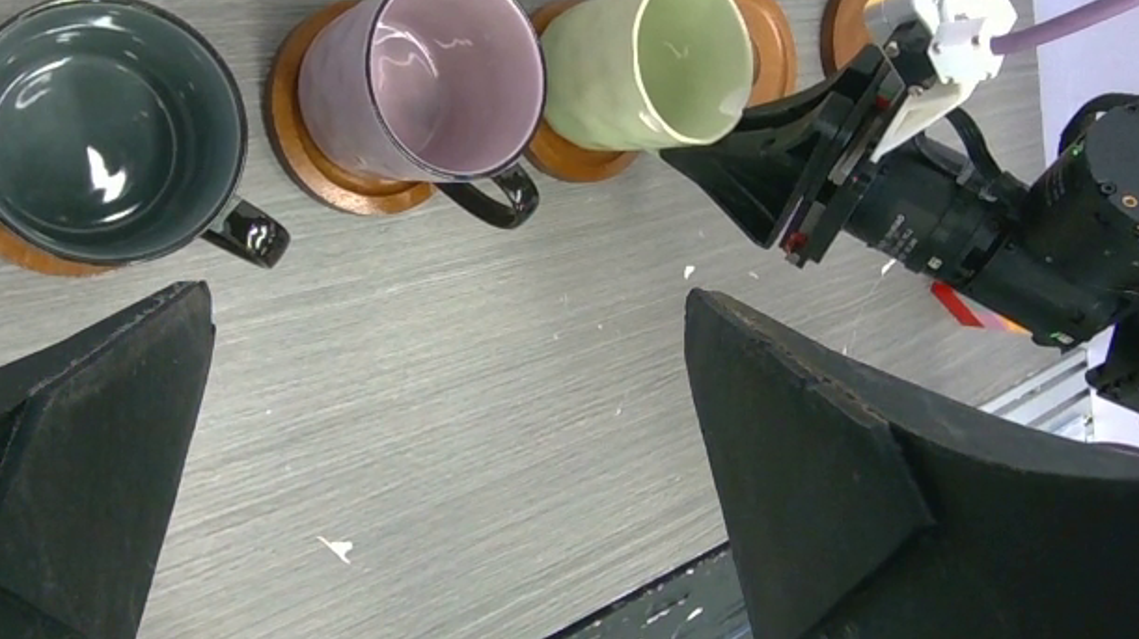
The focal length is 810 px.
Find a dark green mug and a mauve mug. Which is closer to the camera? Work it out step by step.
Dark green mug: at (101, 127), depth ≈ 33.6 cm
Mauve mug: at (424, 92), depth ≈ 41.4 cm
Comparison: 33.6 < 41.4
Closer to the camera: dark green mug
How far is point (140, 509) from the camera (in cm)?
11.7
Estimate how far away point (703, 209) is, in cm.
54.3
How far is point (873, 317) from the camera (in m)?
0.643
